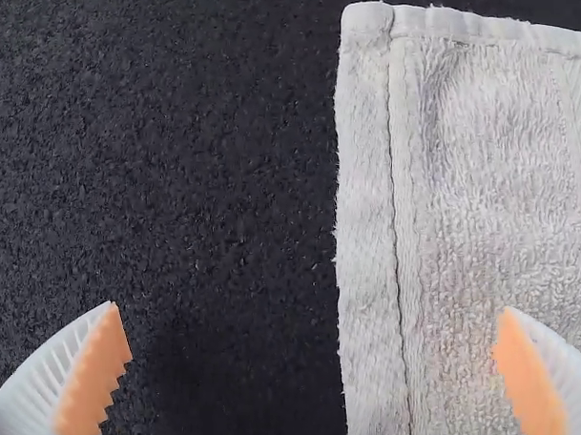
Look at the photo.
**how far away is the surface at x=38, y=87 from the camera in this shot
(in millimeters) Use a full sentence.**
By my estimate, the surface at x=38, y=87 is 138 mm from the camera.

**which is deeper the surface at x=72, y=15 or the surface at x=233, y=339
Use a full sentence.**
Comparing how far the surface at x=72, y=15 and the surface at x=233, y=339 are from the camera, the farther is the surface at x=72, y=15.

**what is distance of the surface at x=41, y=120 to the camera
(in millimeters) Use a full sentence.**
Along the camera's viewing axis, the surface at x=41, y=120 is 134 mm out.

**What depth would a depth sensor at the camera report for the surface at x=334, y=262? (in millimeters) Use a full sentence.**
Relative to the camera, the surface at x=334, y=262 sits at a depth of 119 mm.

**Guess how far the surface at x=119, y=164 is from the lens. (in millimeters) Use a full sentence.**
In this image, the depth of the surface at x=119, y=164 is roughly 128 mm.

